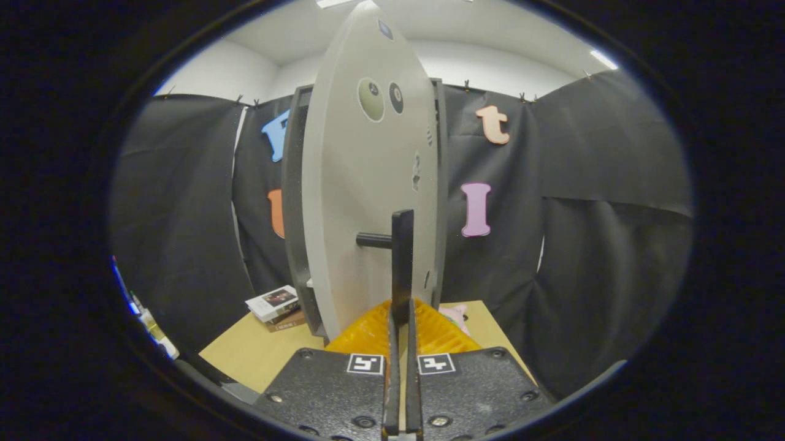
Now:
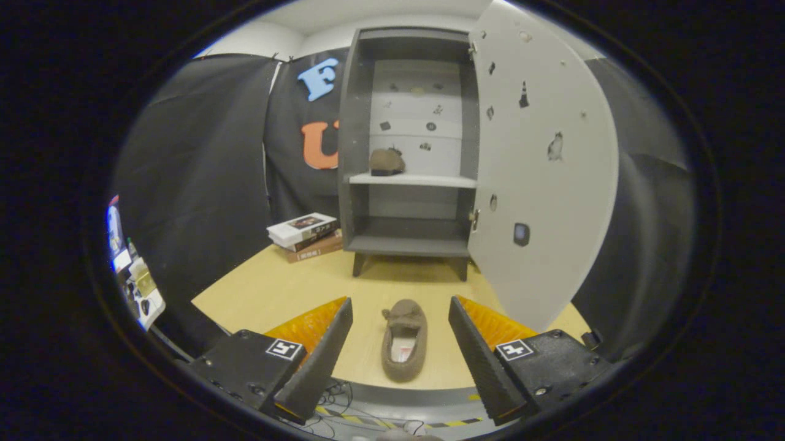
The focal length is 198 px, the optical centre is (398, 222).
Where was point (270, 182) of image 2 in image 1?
[244, 245]
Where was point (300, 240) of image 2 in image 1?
[275, 316]
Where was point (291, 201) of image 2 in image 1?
[266, 266]
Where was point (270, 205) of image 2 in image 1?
[247, 268]
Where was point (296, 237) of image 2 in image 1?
[272, 314]
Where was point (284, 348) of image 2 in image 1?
on the gripper
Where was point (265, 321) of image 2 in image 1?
[261, 385]
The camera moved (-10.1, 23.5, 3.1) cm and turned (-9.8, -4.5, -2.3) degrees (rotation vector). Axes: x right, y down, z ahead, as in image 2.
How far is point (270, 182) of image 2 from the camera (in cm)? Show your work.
Match in image 1: (244, 245)
Lens distortion: too large to triangulate
Depth by eye ≈ 97.8 cm
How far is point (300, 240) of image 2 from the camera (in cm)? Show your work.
Match in image 1: (275, 316)
Lens distortion: too large to triangulate
Depth by eye ≈ 66.5 cm
